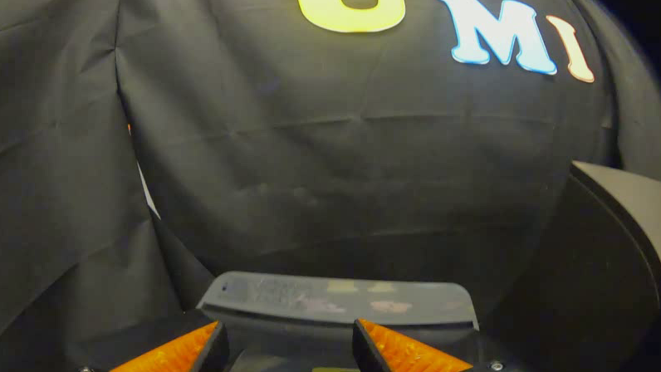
How far away from the viewer does the spot at (301, 229) sit?
A: 75.3 cm
B: 39.2 cm
Answer: A
What distance is the spot at (352, 199) from the camera at?
A: 74.3 cm
B: 39.9 cm
Answer: A
Tell me how far into the scene the black cloth wall at (254, 153) sits, measured from the camera.
A: 67.5 cm
B: 110.0 cm
Answer: A
whether the spot at (137, 116) is farther from the viewer than the spot at (193, 287)
A: Yes
B: No
Answer: B
what is distance between the black cloth wall at (254, 153) and the spot at (136, 248)
A: 76.0 cm
B: 41.6 cm
Answer: B
What's the depth to the spot at (165, 126)?
A: 57.3 cm
B: 27.2 cm
Answer: A
